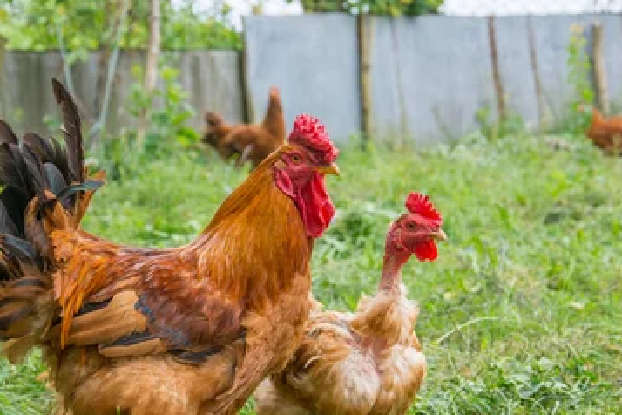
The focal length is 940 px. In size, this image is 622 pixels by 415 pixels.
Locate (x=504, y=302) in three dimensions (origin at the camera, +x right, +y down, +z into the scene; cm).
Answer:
(98, 48, 477)

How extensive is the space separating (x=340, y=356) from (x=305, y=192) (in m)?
0.56

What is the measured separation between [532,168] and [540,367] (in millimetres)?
4856

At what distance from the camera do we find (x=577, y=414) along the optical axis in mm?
3717

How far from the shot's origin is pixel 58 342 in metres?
2.82

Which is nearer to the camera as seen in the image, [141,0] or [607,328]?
[607,328]

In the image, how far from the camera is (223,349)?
9.18 ft

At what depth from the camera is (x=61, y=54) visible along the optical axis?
9103 mm

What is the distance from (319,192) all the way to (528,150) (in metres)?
6.88

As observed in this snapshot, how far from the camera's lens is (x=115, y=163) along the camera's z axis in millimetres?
8181

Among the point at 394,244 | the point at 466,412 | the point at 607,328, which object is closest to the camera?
the point at 394,244

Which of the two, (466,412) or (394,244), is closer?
(394,244)

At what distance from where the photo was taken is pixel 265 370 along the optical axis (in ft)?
9.40

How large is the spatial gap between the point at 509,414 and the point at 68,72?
6.52 m

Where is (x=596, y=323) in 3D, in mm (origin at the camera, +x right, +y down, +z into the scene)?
(1388, 563, 4577)

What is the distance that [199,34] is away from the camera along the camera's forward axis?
10.6 m

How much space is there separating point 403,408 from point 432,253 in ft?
1.75

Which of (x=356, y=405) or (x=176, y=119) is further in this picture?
(x=176, y=119)

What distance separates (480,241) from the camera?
5.57 metres

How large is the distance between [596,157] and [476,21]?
2672mm

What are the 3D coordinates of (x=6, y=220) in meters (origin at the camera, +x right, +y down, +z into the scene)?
(-0.90, 0.04, 2.76)

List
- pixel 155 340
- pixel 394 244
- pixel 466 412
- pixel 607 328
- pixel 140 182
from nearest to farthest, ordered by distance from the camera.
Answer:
1. pixel 155 340
2. pixel 394 244
3. pixel 466 412
4. pixel 607 328
5. pixel 140 182

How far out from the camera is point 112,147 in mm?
8360
